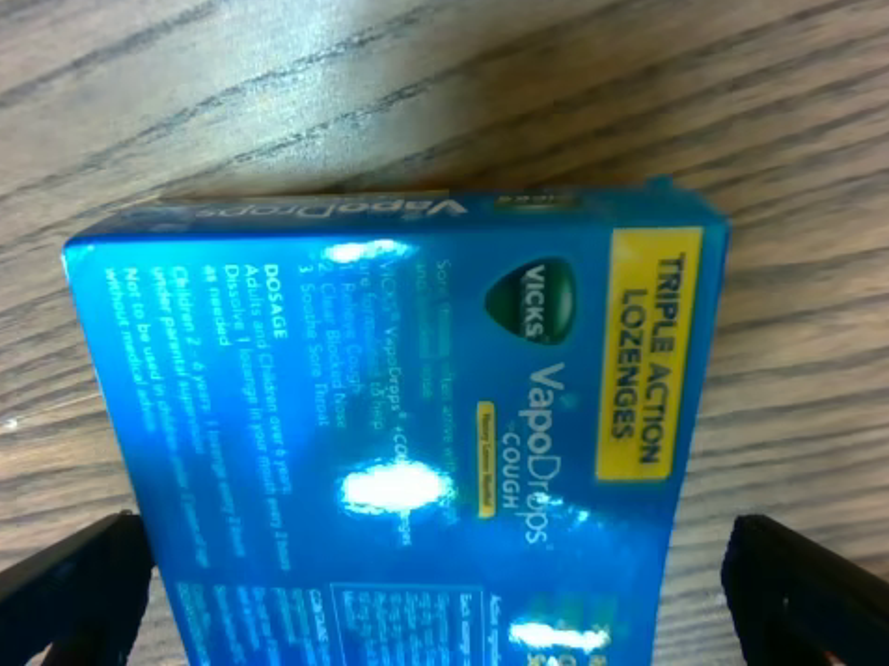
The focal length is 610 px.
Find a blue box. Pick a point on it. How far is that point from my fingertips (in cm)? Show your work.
Where the fingertips would meet: pixel (427, 550), depth ≈ 9.5 cm
Blue box: pixel (399, 366), depth ≈ 7.8 cm
Ahead = object depth - fingertip depth = 7.8 - 9.5 = -1.7 cm
Right of the fingertips ≈ -0.4 cm
Down from the fingertips ≈ -3.0 cm
Straight-line distance = √(ahead² + right² + down²) = √((-1.7)² + (-0.4)² + (-3.0)²) = 3.5 cm
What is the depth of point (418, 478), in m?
0.085
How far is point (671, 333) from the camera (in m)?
0.075
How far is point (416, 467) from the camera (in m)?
0.085
